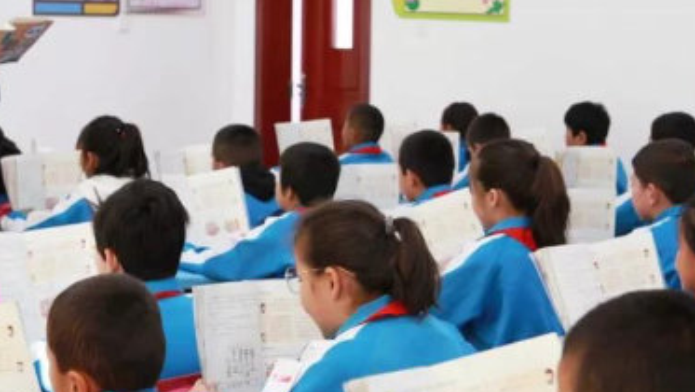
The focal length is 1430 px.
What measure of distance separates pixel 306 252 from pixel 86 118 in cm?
622

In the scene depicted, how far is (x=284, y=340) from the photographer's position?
8.77 feet

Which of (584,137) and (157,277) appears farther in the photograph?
(584,137)

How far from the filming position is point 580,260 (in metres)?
2.98

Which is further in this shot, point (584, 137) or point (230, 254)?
point (584, 137)

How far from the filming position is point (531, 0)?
7.87 metres

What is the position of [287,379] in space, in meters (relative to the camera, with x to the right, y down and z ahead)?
(-0.09, 0.29, 2.25)

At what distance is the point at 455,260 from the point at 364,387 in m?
1.95

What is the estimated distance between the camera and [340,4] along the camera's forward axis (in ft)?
30.1

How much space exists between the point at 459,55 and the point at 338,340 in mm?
6054

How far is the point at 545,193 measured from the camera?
3.63 metres

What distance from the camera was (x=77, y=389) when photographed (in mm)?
2001

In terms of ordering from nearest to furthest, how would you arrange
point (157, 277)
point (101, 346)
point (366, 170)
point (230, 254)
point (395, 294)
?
point (101, 346) < point (395, 294) < point (157, 277) < point (230, 254) < point (366, 170)

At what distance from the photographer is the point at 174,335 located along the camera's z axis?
9.29 ft

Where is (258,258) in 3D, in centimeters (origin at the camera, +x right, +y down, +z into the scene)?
(-27, 19, 431)

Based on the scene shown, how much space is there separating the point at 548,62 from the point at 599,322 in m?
6.46

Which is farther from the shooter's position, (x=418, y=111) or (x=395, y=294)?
(x=418, y=111)

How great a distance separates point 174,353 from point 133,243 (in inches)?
10.6

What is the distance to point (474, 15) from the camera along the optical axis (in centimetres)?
812

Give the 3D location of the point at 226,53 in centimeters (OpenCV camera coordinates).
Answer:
(-79, -93, 933)

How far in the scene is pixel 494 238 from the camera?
3.56 meters

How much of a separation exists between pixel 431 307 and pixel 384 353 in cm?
20

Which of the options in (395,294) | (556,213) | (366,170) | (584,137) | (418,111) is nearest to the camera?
(395,294)
